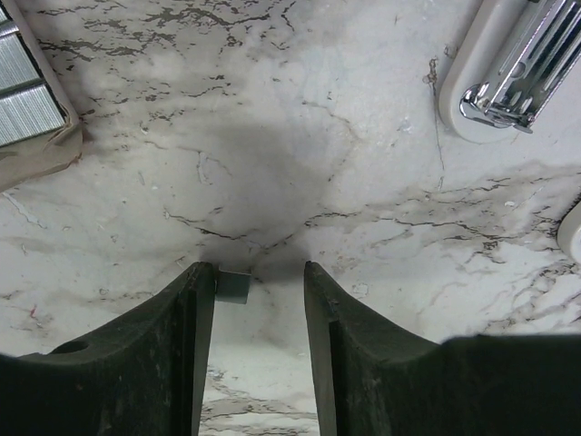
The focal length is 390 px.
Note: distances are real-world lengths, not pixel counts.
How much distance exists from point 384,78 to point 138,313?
95 millimetres

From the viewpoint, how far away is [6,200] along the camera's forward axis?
130 millimetres

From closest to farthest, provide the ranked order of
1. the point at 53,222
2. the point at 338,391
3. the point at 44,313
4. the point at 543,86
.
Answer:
the point at 338,391
the point at 543,86
the point at 53,222
the point at 44,313

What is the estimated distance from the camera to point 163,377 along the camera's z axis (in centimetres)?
7.8

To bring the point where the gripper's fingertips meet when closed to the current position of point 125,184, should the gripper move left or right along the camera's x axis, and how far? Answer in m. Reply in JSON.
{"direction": "left", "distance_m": 0.044}

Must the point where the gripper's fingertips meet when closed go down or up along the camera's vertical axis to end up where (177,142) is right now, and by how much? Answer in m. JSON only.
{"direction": "up", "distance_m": 0.044}

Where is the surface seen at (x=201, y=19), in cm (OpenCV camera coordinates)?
(-2.5, -5.5, 10.8)

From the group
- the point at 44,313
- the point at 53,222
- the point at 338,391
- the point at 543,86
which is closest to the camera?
the point at 338,391

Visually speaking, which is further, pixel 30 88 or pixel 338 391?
pixel 30 88

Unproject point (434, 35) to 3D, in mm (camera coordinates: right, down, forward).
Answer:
(41, -52, 115)

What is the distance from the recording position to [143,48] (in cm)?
11.0

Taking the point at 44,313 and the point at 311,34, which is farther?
the point at 44,313

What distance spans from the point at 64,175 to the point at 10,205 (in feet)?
0.079

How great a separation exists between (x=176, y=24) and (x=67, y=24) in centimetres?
3.0

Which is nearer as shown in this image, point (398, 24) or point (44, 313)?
point (398, 24)

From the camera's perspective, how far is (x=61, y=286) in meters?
0.150

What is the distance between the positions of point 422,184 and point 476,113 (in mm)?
29

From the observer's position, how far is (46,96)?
10.9cm

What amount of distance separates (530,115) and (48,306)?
182 millimetres

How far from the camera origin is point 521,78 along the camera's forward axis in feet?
0.344

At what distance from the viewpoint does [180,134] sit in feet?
0.406

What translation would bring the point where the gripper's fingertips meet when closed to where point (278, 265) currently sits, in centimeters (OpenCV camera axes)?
(0.7, -0.1, 0.4)

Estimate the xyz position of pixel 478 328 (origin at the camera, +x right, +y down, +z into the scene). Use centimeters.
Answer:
(8.3, 4.9, 17.7)

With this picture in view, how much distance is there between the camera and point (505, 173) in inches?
5.47

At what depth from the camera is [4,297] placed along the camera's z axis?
15.1cm

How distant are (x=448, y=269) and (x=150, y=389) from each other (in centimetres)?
12.6

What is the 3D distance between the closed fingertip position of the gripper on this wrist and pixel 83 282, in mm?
69
